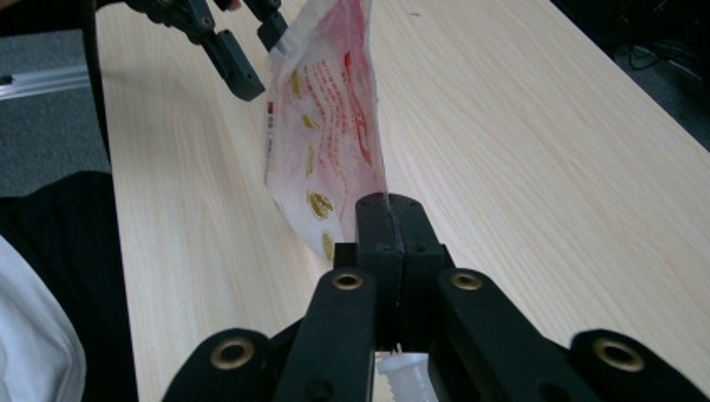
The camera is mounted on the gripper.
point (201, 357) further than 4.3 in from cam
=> no
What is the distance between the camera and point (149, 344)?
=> 10.1 in
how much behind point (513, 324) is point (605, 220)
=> 11.3 in
